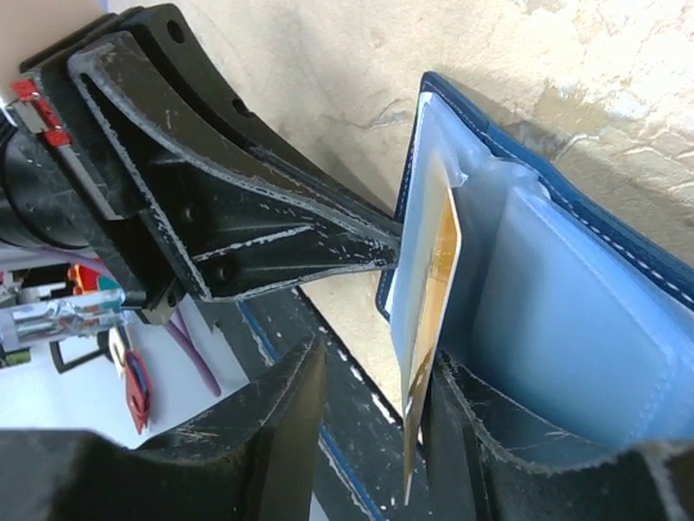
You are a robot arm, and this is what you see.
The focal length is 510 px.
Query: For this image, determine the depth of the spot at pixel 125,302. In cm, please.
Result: 19.5 cm
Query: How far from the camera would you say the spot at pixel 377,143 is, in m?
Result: 0.212 m
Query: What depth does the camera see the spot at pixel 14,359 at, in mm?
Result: 2695 mm
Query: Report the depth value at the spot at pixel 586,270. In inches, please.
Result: 4.3 in
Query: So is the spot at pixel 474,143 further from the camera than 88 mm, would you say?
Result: yes
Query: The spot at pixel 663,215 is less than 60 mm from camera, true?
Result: no
